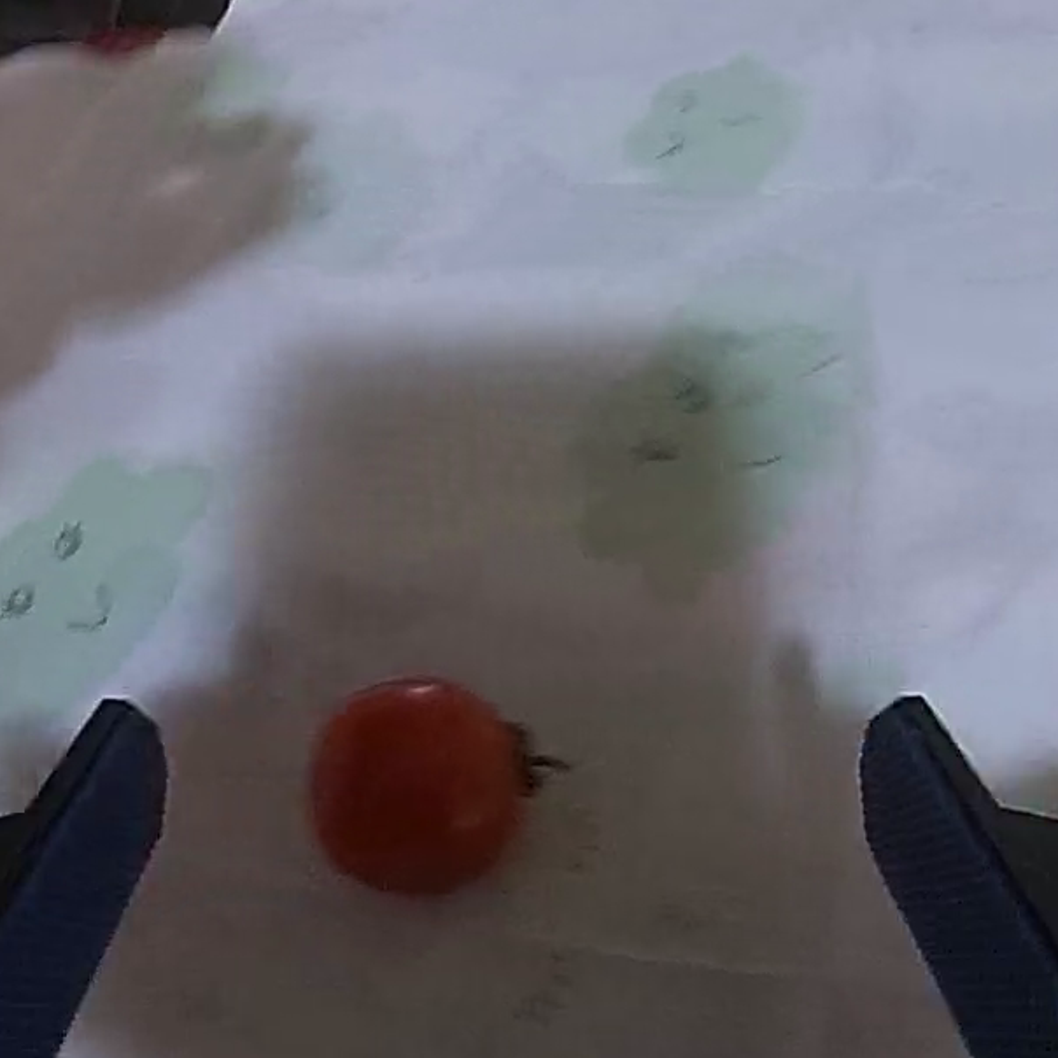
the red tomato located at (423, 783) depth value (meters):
0.129
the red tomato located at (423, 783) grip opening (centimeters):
2.8
